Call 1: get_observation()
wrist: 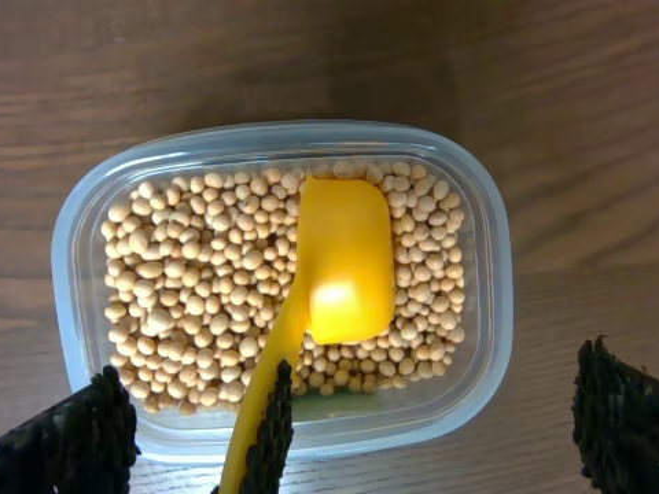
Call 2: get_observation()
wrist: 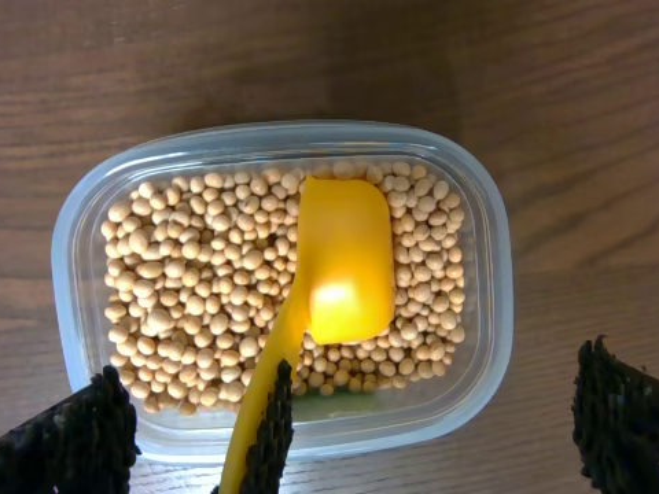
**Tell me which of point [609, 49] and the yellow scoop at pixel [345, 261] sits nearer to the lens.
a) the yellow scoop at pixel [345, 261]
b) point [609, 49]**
a

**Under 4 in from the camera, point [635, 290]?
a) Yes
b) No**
b

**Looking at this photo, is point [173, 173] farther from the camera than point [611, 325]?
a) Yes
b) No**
b

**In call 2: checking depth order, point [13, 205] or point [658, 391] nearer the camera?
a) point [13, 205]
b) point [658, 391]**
b

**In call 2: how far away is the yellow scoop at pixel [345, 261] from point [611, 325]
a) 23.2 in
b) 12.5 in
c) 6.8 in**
c

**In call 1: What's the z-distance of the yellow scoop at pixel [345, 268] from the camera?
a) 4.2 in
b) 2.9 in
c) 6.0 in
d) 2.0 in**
c

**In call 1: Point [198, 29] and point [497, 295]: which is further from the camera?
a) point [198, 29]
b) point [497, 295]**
a

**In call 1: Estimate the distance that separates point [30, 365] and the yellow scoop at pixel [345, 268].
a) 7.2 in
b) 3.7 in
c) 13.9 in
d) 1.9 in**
a

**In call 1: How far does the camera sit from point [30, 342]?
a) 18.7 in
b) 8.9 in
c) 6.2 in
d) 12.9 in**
b

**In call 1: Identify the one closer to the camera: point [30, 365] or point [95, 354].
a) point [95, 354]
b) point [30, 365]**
a

